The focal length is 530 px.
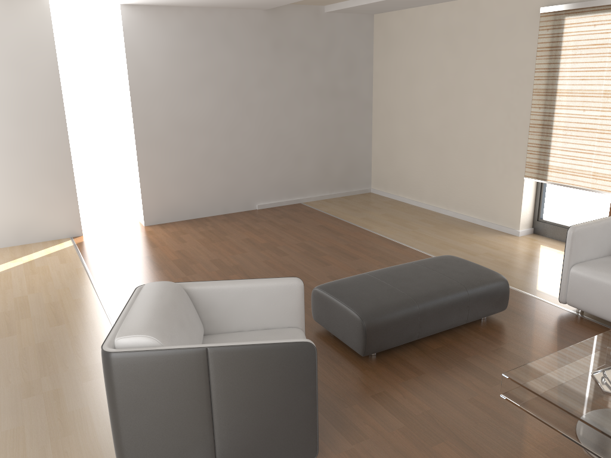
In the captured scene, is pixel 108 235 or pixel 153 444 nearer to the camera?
pixel 153 444

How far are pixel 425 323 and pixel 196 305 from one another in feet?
4.89

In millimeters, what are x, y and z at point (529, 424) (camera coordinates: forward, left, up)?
(2708, -1147, -1003)

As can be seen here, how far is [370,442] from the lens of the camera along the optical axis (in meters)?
2.61

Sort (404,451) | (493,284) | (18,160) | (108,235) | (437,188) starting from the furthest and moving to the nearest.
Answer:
(437,188) > (108,235) > (18,160) > (493,284) > (404,451)

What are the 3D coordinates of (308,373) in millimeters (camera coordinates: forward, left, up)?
(2280, -12, -621)

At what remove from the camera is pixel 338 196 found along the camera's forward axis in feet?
25.3

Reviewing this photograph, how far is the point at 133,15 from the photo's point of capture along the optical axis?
5.83 meters

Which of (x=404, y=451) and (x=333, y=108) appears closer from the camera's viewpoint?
(x=404, y=451)

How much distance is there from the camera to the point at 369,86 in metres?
7.56

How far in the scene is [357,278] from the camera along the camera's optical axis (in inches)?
148

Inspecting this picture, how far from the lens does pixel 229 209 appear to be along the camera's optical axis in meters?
6.94

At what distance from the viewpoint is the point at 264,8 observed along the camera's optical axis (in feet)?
20.8

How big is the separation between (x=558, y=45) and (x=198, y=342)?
4387 mm

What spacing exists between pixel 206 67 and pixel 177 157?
113 cm

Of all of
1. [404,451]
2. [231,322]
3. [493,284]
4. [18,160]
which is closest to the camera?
[404,451]

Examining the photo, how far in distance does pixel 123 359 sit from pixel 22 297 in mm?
2736

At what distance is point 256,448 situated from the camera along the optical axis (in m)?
2.36

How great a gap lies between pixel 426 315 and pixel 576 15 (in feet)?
10.9

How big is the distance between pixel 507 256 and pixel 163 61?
4.32 m

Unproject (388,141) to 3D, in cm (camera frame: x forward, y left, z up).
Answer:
(749, -117, 124)

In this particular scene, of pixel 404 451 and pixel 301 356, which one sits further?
pixel 404 451

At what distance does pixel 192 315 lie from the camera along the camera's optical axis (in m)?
2.76
